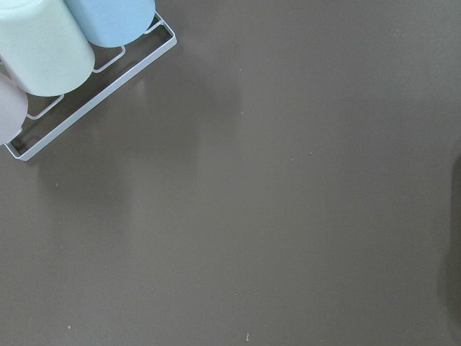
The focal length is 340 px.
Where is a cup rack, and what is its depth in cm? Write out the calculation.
Location: (40, 130)
Opposite edges: (5, 146), (164, 21)
Apparent size = √((164 - 5)² + (146 - 21)²) = 202 px
Actual size ≈ 23.1 cm
Distance from the camera = focal length × actual size / apparent size = 340 × 23.1 / 202 = 38.9 cm
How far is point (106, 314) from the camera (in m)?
0.354
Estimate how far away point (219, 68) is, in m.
0.394
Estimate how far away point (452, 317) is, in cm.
34.9
